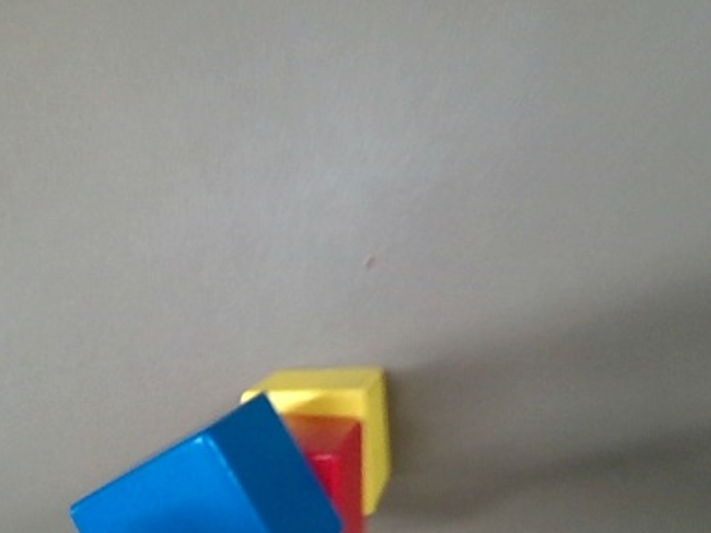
<question>Is there a small plain yellow cube in this image? True or false?</question>
<answer>true</answer>
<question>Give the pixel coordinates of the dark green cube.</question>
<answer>not in view</answer>
<question>Need depth of pixel [357, 90] from the camera. A rough figure will do.</question>
<answer>approximately 0.31 metres</answer>
<question>Point to the small matte bright-blue cube.</question>
<answer>[206, 528]</answer>
<question>Give me the depth of pixel [97, 398]. A rough figure will do.</question>
<answer>approximately 0.34 metres</answer>
<question>How far back from the lens is the deep-red cube? A rough figure will do.</question>
<answer>approximately 0.22 metres</answer>
